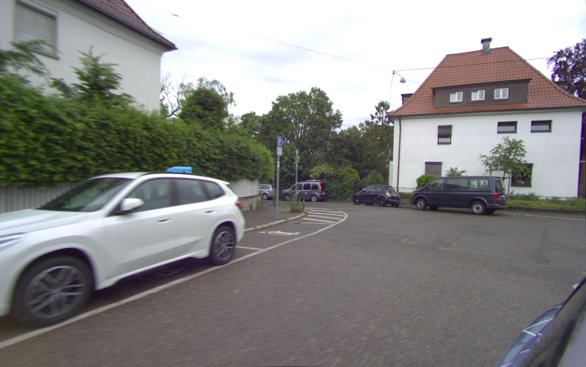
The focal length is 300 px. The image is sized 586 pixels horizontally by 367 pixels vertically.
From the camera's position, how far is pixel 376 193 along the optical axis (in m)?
20.9

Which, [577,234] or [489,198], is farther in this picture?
[489,198]

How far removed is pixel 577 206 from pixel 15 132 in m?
24.7

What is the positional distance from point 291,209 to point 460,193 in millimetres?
9243

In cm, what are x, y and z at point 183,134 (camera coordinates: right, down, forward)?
(-347, -143, 995)

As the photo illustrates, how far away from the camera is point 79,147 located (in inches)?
283

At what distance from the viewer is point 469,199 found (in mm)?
16031

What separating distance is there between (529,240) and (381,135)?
55.0 meters

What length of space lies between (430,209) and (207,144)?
1303cm

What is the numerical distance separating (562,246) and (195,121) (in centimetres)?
1097

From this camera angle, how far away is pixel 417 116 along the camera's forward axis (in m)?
24.5

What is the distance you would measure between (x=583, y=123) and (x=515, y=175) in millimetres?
9225

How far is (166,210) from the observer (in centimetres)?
447

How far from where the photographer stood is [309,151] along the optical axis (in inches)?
1237

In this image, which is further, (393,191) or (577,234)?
(393,191)

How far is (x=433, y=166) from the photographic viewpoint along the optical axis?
26.6 meters

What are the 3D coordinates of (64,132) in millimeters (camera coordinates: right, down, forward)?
(-4997, -1020, 6734)

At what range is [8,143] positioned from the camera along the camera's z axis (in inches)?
234

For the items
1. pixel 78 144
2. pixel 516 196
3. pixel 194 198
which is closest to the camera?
pixel 194 198

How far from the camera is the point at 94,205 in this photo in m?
3.78

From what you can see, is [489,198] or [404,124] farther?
[404,124]

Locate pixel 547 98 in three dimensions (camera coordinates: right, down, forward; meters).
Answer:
(17.82, -5.38, 20.93)

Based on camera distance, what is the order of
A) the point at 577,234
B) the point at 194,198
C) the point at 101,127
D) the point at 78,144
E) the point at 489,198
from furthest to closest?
1. the point at 489,198
2. the point at 577,234
3. the point at 101,127
4. the point at 78,144
5. the point at 194,198
